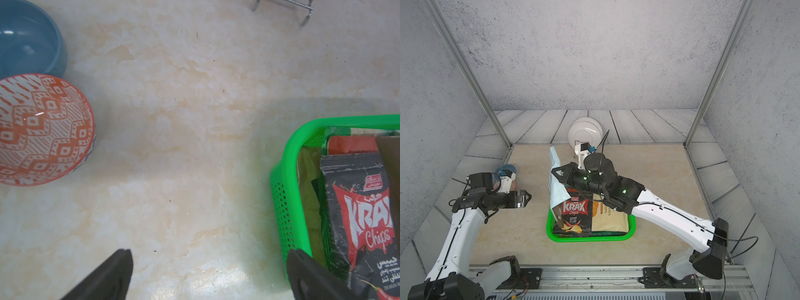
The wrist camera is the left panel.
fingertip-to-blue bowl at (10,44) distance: 0.341 m.
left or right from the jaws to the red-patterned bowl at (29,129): Left.
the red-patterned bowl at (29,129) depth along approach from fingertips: 0.132 m.
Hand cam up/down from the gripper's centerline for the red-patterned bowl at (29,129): Up.
